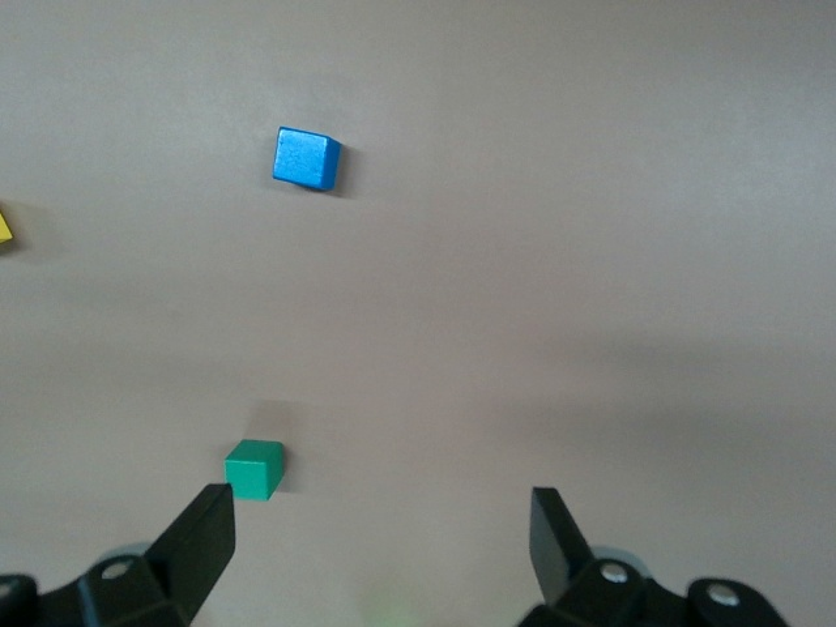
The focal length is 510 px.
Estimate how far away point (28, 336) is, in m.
0.60
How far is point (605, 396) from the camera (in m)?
0.57
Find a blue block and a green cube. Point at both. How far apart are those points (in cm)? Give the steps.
Blue block: pixel (306, 156), depth ≈ 47.9 cm
Green cube: pixel (254, 464), depth ≈ 55.7 cm
Gap across the image ≈ 32.5 cm
Depth gap = 55.7 - 47.9 = 7.8 cm
Distance = √(gap across the image² + depth gap²) = √(32.5² + 7.8²) = 33.4 cm
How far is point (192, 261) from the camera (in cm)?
56.3
